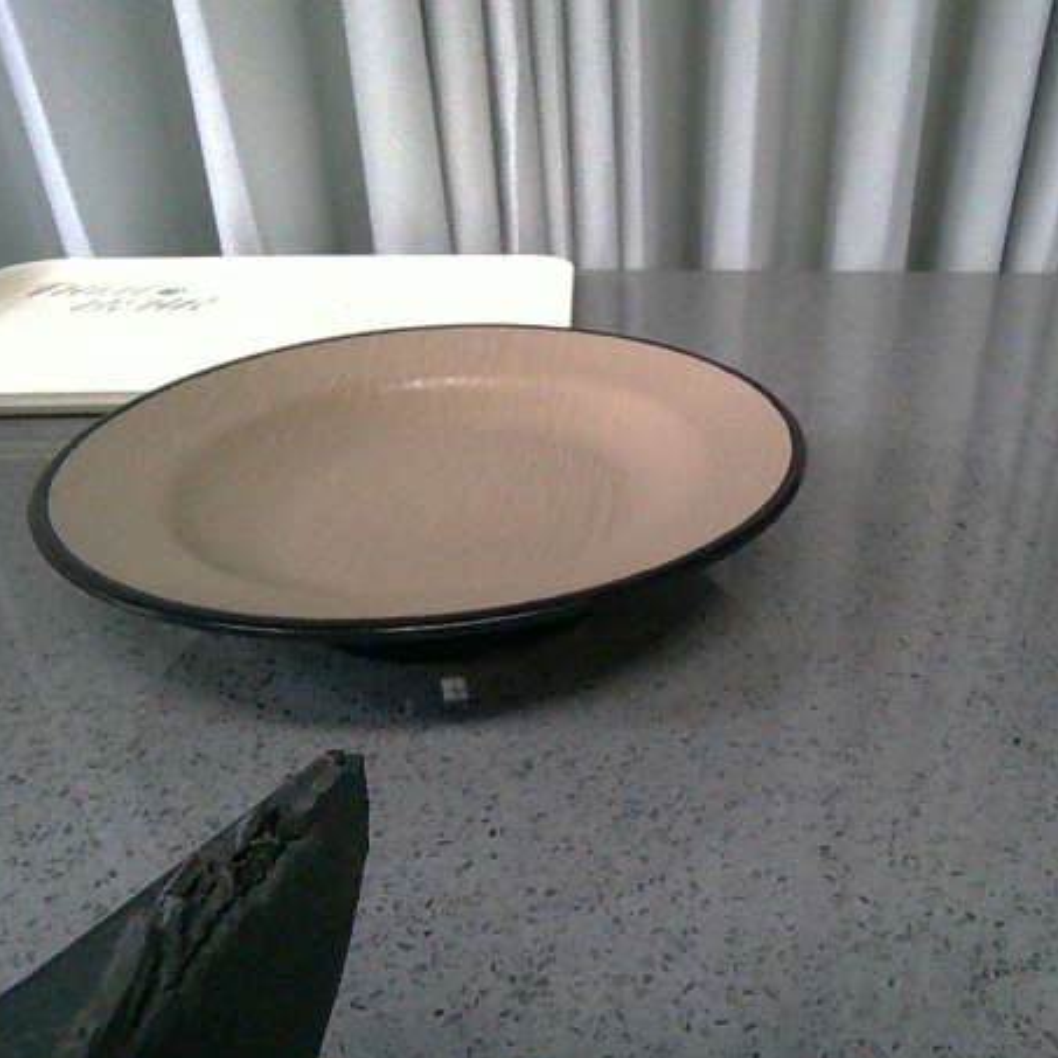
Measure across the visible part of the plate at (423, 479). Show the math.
Real span ≈ 21.0 cm
Opposite edges: (32, 513), (803, 453)
Apparent span = √((803 − 32)² + (513 − 453)²) = 773 px
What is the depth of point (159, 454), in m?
0.287
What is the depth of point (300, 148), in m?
0.666
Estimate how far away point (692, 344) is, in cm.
53.8
